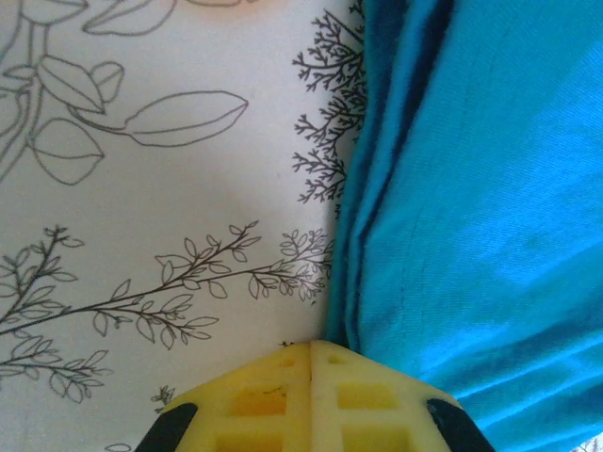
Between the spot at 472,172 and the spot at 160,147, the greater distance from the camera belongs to the spot at 472,172.
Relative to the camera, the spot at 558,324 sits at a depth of 12 cm.
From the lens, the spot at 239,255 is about 7 cm away.
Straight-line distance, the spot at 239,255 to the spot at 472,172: 6 cm.
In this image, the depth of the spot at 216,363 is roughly 8 cm.
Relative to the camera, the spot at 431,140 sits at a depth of 7 cm.
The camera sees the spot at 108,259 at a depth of 6 cm.
